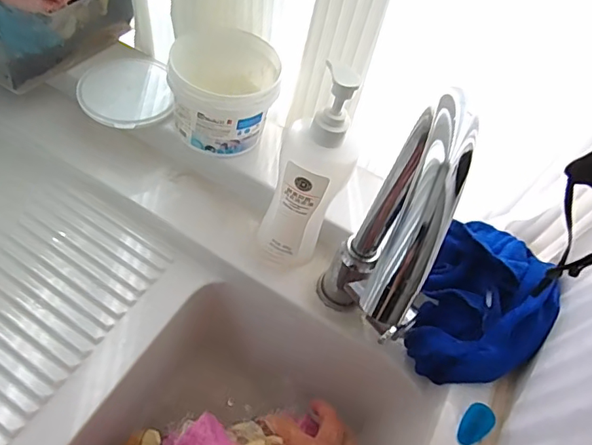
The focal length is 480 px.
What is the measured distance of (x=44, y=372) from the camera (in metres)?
0.418

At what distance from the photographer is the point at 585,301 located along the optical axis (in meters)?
0.434

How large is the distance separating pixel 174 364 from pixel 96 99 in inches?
12.49

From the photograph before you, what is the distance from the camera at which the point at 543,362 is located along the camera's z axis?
44.4 centimetres

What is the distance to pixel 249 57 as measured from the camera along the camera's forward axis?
0.564m

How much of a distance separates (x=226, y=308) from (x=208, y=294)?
0.095ft

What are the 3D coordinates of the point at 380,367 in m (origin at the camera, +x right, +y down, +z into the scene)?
(0.083, 0.146, 0.512)

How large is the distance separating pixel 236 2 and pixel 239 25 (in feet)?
0.087

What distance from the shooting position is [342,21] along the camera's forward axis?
0.453 meters

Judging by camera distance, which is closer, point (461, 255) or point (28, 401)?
point (28, 401)

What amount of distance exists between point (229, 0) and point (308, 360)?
0.403m

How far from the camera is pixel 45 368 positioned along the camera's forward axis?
420mm

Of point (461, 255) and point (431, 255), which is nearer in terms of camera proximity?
point (431, 255)

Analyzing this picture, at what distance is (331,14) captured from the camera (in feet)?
1.496

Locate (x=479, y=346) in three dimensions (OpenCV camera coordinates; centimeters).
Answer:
(15.6, 10.7, 44.7)

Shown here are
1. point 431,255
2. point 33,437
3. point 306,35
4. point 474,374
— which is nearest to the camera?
point 431,255

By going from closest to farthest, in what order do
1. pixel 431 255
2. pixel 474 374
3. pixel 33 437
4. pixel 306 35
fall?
pixel 431 255
pixel 33 437
pixel 474 374
pixel 306 35

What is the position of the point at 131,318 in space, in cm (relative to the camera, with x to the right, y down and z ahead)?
(-16.6, 9.6, 47.3)

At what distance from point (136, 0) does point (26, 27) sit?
13.8 cm

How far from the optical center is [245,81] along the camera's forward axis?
584 mm

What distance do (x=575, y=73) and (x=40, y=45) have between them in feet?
1.777

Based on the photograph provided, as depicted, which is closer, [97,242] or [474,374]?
[474,374]

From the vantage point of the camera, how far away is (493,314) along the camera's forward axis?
45.8cm
